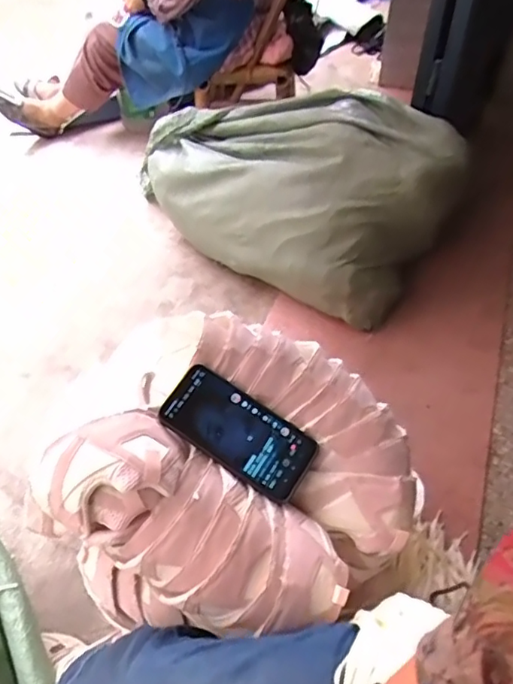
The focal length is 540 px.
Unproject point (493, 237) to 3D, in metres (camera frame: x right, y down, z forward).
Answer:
(0.592, -0.262, 1.356)

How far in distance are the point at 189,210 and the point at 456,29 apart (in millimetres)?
665

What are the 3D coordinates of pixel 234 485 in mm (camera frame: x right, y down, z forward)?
(-22, 145, 548)

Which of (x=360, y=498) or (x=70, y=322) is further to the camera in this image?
(x=70, y=322)

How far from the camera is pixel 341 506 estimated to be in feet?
1.925

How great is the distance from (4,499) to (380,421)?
30.28 inches

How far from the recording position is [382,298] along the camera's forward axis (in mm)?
1178

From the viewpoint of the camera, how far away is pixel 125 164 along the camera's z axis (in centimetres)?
184.0

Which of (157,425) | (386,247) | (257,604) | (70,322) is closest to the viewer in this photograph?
(257,604)

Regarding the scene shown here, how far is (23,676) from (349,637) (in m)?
0.489

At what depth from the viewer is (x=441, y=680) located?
0.950ft

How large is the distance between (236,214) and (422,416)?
0.581m

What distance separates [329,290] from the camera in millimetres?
1150

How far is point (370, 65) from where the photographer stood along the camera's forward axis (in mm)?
2135

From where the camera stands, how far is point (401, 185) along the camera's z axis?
3.521 ft

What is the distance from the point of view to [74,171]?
73.67 inches

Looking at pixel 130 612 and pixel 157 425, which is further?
pixel 130 612

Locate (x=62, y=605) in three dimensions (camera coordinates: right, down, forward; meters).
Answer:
(-0.322, 0.439, 0.904)

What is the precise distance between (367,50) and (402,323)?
1.473m

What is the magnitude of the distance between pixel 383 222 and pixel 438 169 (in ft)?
0.519

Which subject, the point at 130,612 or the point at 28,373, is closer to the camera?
the point at 130,612

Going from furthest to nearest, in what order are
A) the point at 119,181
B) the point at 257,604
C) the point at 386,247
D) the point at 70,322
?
1. the point at 119,181
2. the point at 70,322
3. the point at 386,247
4. the point at 257,604

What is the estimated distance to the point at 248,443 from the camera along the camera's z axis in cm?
58.3
